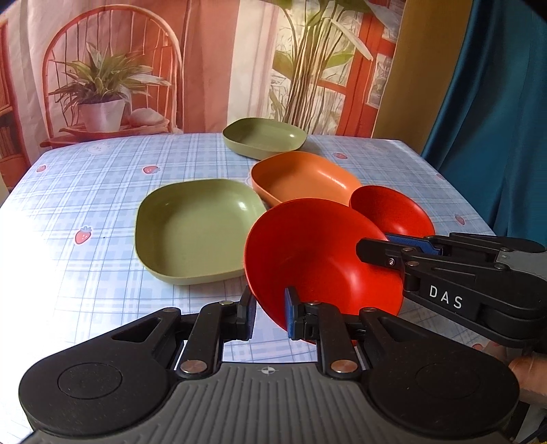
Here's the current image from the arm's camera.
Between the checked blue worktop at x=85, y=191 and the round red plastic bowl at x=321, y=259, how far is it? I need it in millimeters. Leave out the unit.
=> 344
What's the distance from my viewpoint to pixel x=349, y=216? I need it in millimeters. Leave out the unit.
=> 190
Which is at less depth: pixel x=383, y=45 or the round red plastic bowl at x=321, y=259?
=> round red plastic bowl at x=321, y=259
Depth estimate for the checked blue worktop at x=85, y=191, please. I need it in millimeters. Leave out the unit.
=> 313
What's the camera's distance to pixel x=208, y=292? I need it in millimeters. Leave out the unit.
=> 228
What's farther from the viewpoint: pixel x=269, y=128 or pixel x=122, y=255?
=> pixel x=269, y=128
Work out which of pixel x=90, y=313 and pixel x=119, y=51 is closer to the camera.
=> pixel x=90, y=313
